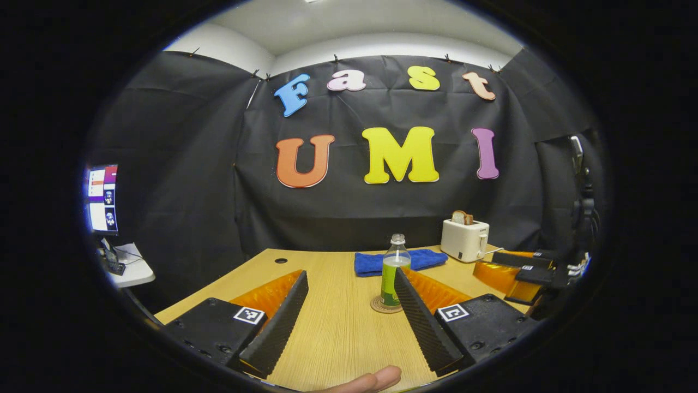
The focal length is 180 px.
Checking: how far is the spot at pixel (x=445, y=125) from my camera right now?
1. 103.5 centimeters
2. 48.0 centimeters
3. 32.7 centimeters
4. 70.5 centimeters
4.
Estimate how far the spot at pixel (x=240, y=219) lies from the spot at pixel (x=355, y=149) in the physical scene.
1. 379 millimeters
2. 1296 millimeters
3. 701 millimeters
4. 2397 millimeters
3.
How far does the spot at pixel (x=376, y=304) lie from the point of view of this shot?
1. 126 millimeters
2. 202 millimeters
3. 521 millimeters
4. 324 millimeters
4.
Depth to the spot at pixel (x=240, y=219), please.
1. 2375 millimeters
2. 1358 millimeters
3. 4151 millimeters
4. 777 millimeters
4.
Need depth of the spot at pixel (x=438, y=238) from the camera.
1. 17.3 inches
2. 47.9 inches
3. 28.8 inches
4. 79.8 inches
3.
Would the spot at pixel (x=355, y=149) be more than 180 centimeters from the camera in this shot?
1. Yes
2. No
2.
